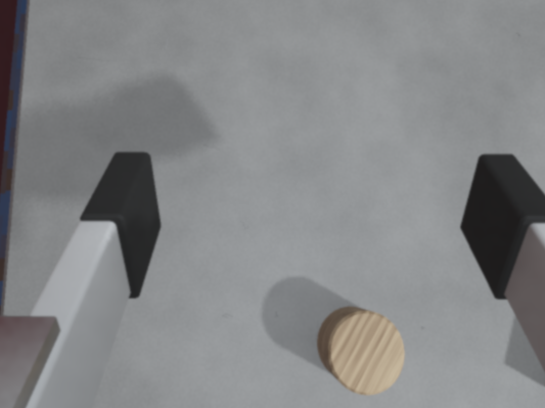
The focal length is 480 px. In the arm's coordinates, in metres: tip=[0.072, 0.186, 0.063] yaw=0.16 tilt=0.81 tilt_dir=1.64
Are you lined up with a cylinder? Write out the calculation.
Cylinder: pixel (361, 350)
Spot straight below the gripper: (279, 221)
Gap right in the picture ≈ 0.027 m
Gap up in the picture ≈ -0.047 m
Picture right, in the arm's axes = (cos(yaw), sin(yaw)) = (cos(0.16), sin(0.16)) = (0.987, 0.159)
Picture up, in the arm's axes = (-sin(yaw), cos(yaw)) = (-0.159, 0.987)
Move = gap right * picture right + gap up * picture up = 0.027 * (0.987, 0.159) + (-0.047) * (-0.159, 0.987) = (0.034, -0.042) m
New position = tip + move = (0.072, 0.186) + (0.034, -0.042) = (0.106, 0.144) m
Distance to move = sqrt(0.034^2 + (-0.042)^2) = 0.054 m
Lined up (within 0.02 m)? 0.054 >= 0.02, so no
